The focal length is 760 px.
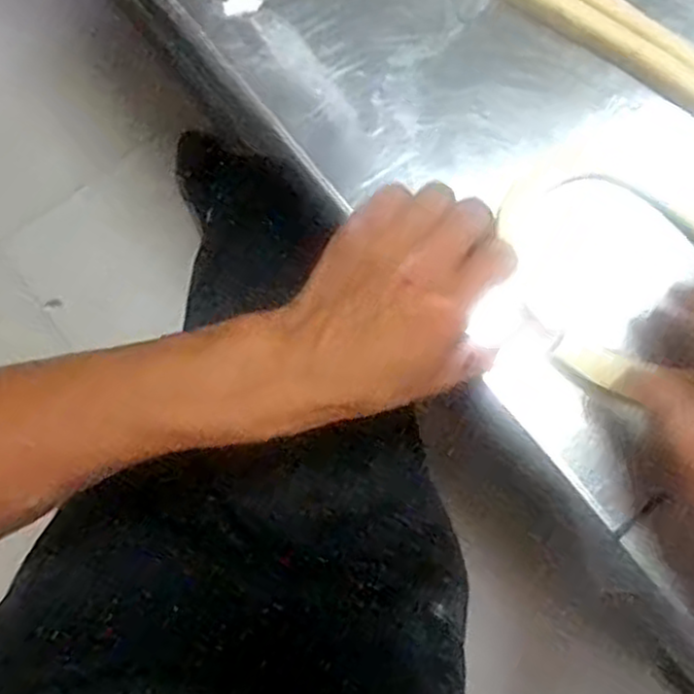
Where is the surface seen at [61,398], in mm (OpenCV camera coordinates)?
(-129, 22, 366)

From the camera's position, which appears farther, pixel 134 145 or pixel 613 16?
pixel 134 145

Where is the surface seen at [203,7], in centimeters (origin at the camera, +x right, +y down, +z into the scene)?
(-8.6, -20.4, 44.6)

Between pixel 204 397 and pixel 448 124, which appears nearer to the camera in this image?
pixel 204 397

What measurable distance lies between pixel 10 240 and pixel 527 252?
3.496ft

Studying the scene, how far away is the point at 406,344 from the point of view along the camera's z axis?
351 mm

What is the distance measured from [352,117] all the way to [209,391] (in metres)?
0.181

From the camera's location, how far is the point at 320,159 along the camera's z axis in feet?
1.422

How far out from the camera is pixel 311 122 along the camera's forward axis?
0.435 metres

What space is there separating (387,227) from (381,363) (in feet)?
0.207

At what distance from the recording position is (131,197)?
1327 millimetres

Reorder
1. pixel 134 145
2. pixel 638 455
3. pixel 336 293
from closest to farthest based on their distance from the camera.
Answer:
pixel 336 293 < pixel 638 455 < pixel 134 145

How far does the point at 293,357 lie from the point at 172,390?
57 millimetres

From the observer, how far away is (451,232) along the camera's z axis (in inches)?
13.91

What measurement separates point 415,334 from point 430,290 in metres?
0.022

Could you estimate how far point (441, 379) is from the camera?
369 mm

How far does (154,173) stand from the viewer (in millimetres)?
1328

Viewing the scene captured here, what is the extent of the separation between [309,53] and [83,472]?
260mm

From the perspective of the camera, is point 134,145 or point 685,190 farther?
point 134,145

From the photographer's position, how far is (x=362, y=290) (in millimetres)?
349

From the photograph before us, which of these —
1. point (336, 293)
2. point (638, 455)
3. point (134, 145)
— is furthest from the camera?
point (134, 145)

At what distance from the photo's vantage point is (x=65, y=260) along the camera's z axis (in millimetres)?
1329

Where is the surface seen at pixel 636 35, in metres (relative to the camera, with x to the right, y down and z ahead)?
(0.175, -0.189, 0.430)
